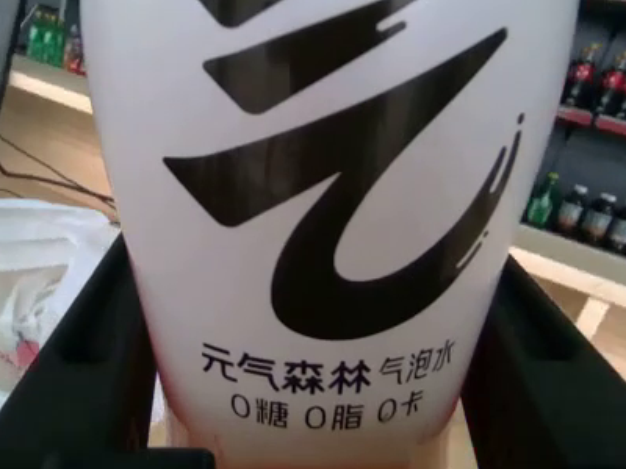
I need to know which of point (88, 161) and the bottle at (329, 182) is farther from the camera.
point (88, 161)
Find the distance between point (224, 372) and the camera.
approximately 75 mm
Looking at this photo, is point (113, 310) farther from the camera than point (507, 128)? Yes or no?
yes
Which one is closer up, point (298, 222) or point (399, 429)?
point (298, 222)
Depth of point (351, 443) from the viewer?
approximately 81 mm
